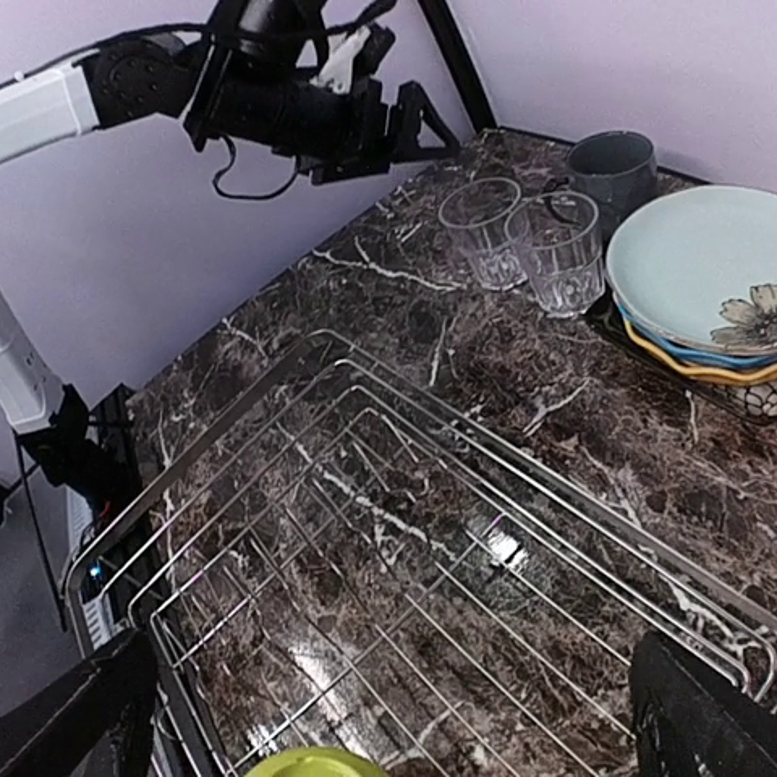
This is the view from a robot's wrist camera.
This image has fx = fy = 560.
Question: Horizontally, is the flower at pixel (776, 319) to the left or right of the gripper in the frame?
A: right
B: left
Answer: A

Question: Relative to the gripper, is the dish rack at pixel (360, 575) on the right or the left in this photo?
A: right
B: left
Answer: B

Question: Tell me whether the dish rack at pixel (360, 575) needs to go down or up in the image to reach the flower at pixel (776, 319).
A: up
B: down
Answer: A

